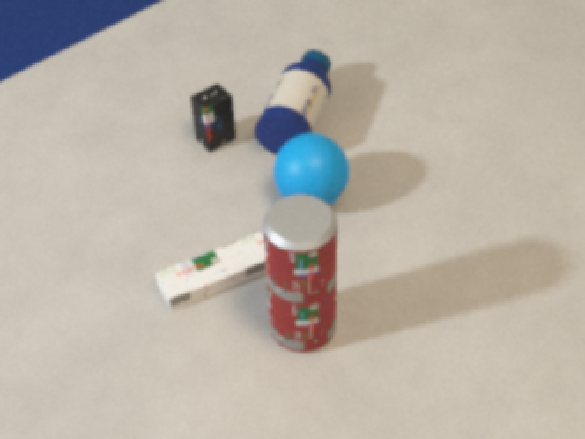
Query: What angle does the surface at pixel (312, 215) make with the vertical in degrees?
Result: approximately 90°
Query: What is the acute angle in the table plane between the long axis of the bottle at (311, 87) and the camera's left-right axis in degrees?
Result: approximately 72°
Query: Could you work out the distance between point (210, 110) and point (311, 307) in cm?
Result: approximately 24.9cm
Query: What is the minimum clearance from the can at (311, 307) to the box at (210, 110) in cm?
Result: approximately 19.4cm
